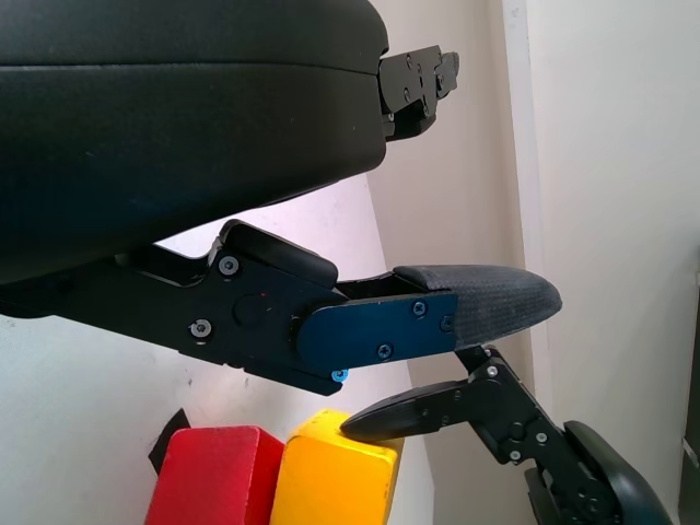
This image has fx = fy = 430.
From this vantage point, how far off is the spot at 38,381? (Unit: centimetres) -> approx. 14.1 centimetres
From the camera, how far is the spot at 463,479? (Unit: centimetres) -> approx. 85.1 centimetres
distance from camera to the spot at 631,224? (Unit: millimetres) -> approx. 631 millimetres
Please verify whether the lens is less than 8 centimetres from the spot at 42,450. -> no
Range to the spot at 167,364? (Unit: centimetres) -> approx. 20.0 centimetres
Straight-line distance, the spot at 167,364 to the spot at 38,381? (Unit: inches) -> approx. 2.5 inches
